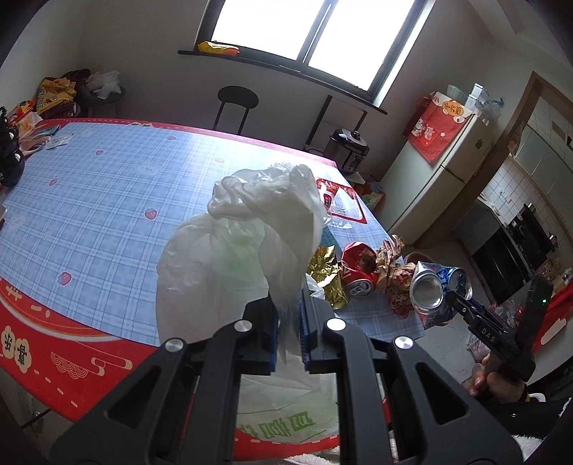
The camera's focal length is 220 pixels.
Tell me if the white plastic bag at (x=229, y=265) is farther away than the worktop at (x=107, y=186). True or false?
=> false
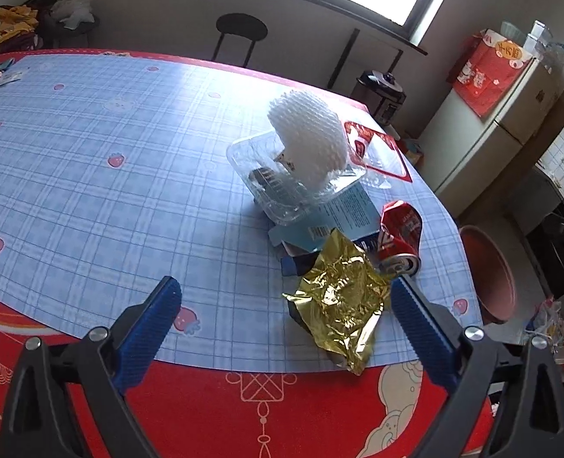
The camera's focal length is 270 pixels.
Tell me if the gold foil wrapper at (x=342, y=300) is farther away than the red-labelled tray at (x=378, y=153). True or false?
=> false
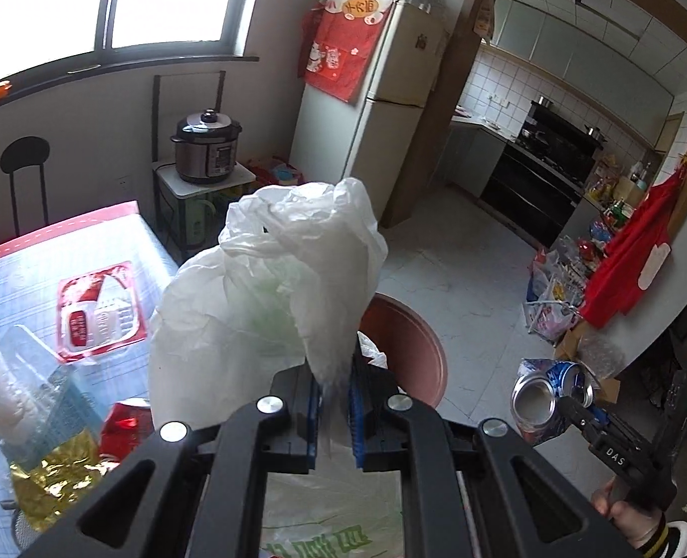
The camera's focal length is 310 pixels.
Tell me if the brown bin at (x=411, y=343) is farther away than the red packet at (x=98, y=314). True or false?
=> true
